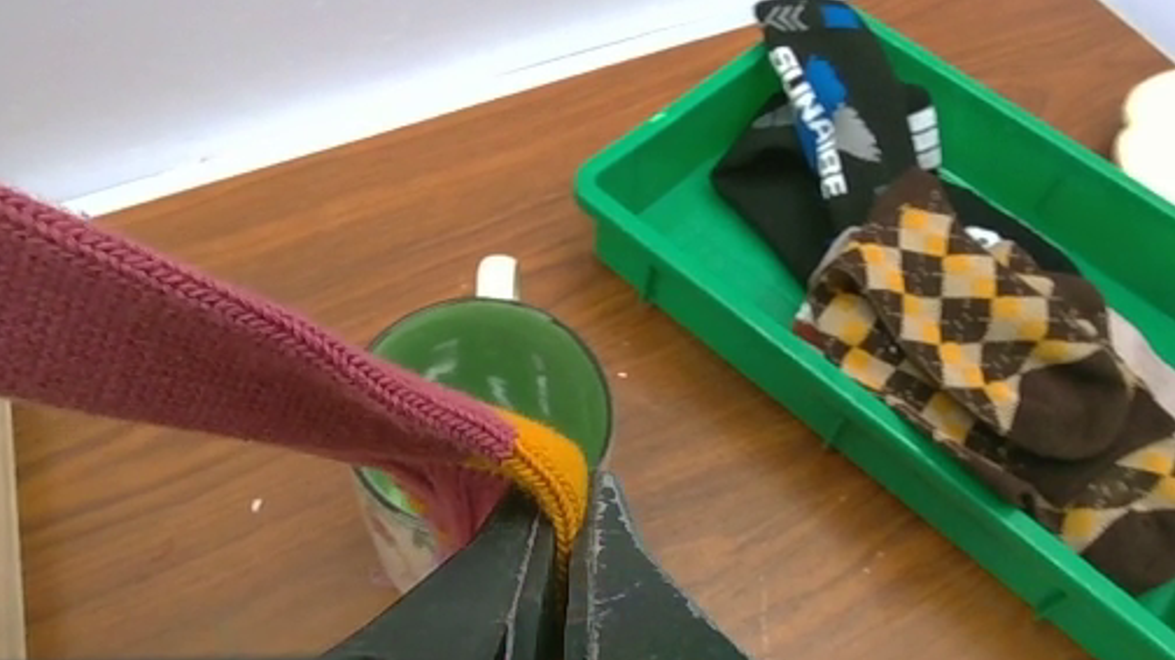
Swiping on a touchscreen showing this image from the checkered sock located at x=1012, y=350 straight over to the cup, would the swipe go right or left?
left
If you removed whichever of the cup or the checkered sock located at x=1012, y=350 is further left in the image, which would remain?
the checkered sock
